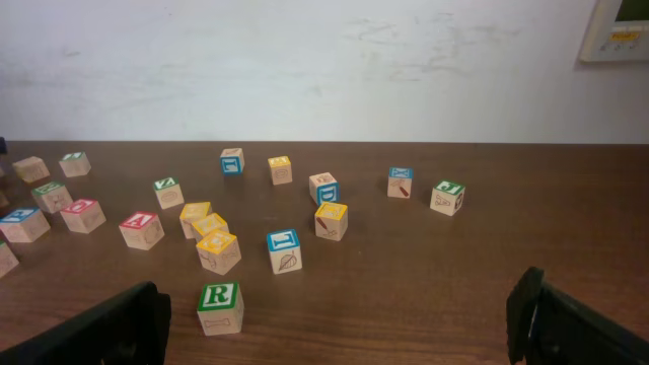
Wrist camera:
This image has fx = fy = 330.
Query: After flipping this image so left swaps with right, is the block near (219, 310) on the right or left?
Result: right
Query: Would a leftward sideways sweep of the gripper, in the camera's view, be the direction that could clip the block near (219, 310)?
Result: yes
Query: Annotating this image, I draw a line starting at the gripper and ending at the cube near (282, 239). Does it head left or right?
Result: left
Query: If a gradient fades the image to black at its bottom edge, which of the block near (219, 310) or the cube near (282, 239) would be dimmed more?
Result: the block
